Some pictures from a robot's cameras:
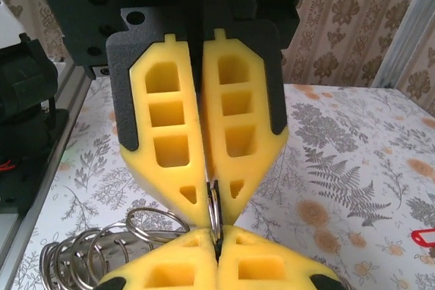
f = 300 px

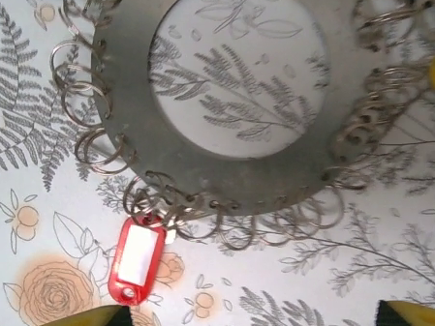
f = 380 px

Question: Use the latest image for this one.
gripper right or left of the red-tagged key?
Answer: right

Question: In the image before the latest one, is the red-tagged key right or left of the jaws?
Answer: right

